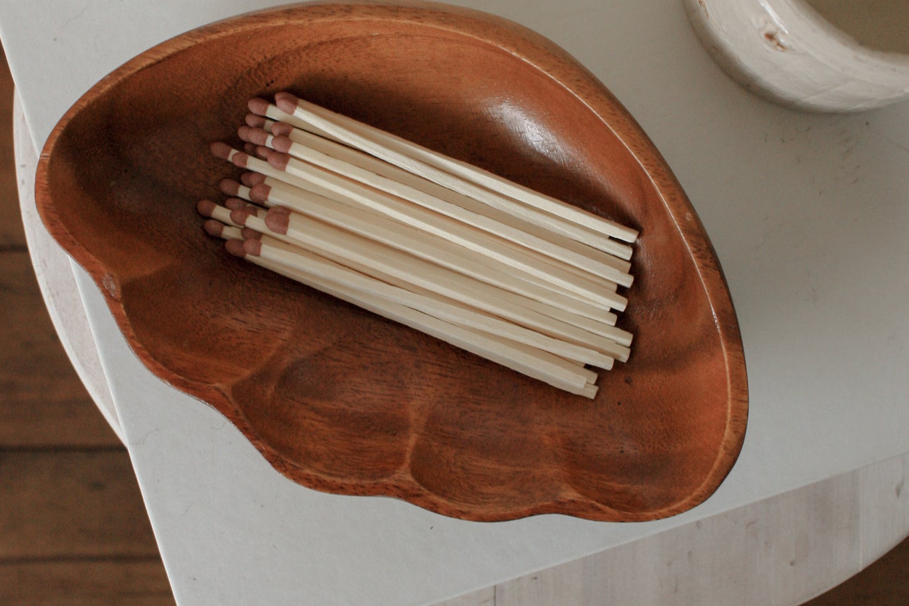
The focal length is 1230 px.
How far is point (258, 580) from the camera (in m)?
0.343
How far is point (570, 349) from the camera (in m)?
0.308
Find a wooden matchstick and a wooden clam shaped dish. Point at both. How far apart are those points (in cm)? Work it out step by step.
Wooden matchstick: at (435, 226), depth ~ 30.6 cm
Wooden clam shaped dish: at (375, 364), depth ~ 32.4 cm
Gap in the image plane ~ 4.0 cm
Depth gap = 32.4 - 30.6 = 1.8 cm
Distance = sqrt(gap in the image plane**2 + depth gap**2) = sqrt(4.0**2 + 1.8**2) = 4.4 cm
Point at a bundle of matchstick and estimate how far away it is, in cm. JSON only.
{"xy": [427, 241], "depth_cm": 31.0}
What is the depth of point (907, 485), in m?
0.399
